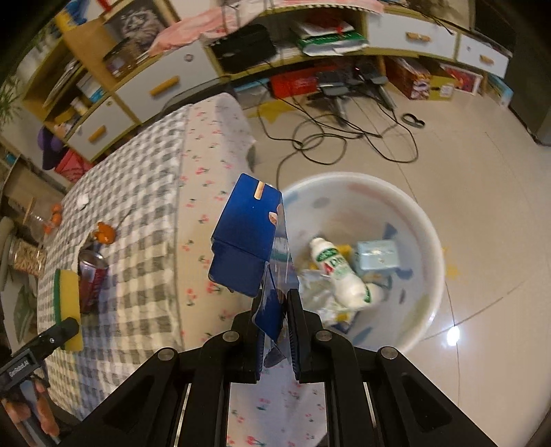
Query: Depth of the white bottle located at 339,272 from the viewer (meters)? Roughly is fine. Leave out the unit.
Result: 0.24
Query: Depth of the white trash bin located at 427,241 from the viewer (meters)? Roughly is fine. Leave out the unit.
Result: 0.16
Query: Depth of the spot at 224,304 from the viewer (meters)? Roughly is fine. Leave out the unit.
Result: 0.18
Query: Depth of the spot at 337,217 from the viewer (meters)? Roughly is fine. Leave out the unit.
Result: 0.26
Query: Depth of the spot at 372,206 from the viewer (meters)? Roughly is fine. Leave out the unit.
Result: 0.21
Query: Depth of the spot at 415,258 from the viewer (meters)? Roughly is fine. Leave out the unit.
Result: 0.19
